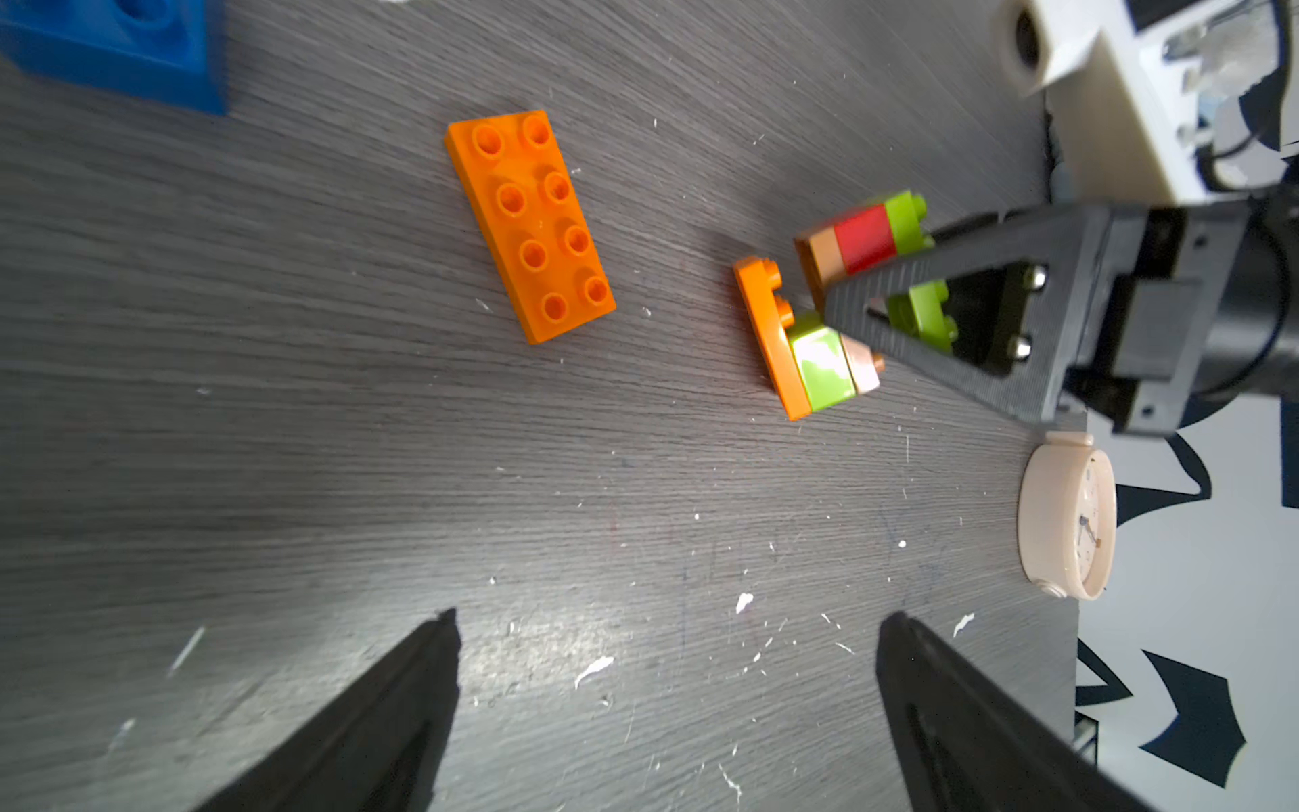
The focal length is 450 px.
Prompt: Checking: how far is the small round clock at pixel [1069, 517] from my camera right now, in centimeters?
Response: Approximately 36.7 cm.

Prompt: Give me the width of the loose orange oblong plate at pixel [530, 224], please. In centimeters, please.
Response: Looks like 3.2 cm.

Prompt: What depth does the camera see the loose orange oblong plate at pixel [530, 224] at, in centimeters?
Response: It's roughly 14.3 cm from the lens.

